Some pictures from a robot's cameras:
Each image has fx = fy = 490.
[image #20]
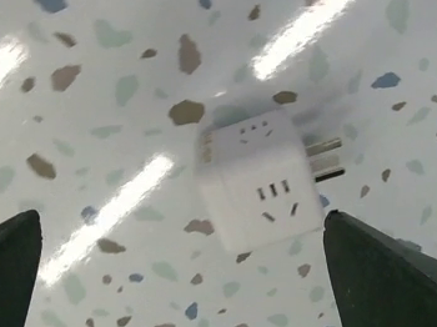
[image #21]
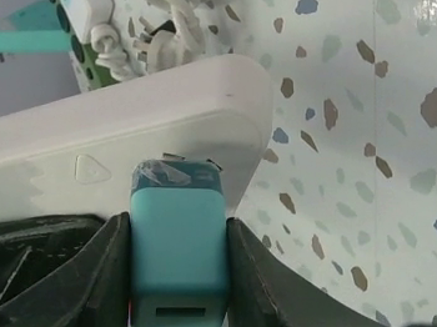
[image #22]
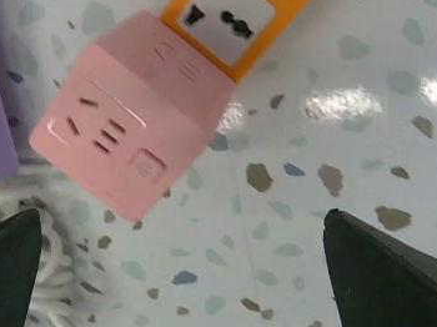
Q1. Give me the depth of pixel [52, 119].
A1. about 0.194 m

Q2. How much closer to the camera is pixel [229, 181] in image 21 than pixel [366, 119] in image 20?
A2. 0.122 m

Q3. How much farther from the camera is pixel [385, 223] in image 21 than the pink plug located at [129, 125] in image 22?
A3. 0.116 m

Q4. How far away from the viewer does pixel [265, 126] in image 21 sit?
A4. about 0.159 m

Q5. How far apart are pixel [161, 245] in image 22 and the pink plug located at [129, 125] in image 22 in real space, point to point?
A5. about 0.156 m

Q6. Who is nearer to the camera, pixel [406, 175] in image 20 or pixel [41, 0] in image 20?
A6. pixel [41, 0] in image 20

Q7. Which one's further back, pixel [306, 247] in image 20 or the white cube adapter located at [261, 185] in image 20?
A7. pixel [306, 247] in image 20

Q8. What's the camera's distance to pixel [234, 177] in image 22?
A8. about 0.292 m

